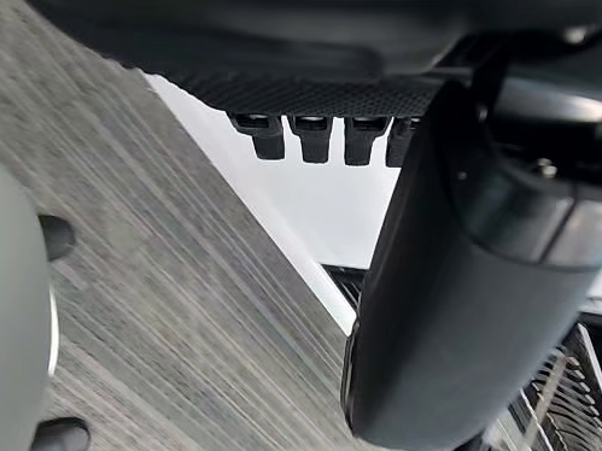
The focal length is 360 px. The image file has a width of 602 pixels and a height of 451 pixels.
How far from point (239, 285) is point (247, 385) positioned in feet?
0.641

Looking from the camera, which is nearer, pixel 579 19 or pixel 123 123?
pixel 579 19

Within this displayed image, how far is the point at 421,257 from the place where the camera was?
47mm

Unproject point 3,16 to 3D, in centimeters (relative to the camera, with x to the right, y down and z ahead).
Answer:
(-38.9, -27.5, 51.4)

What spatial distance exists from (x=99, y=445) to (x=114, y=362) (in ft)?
0.421

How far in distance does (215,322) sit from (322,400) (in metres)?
0.323

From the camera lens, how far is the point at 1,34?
1.690 ft

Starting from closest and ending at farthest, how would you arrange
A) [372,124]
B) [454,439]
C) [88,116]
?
1. [454,439]
2. [372,124]
3. [88,116]

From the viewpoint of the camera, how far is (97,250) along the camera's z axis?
0.579 meters

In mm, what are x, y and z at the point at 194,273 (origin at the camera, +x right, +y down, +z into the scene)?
(-180, 82, 649)

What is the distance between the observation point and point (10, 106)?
525 millimetres

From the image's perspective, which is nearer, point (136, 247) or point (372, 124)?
point (372, 124)

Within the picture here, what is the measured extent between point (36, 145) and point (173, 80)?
1.920 feet

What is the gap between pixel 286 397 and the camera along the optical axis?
754 mm

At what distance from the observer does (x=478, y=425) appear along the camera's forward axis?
65 mm

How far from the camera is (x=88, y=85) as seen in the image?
565 mm

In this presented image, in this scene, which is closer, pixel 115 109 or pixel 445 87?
pixel 445 87

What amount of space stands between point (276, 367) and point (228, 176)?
38.6cm

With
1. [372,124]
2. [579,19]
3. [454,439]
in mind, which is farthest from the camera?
[372,124]

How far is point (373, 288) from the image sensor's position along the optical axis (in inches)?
2.41

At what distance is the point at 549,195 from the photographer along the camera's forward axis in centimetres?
3.7

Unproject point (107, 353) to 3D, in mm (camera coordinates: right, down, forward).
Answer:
(-291, 196, 590)

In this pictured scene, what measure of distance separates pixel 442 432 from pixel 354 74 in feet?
0.220
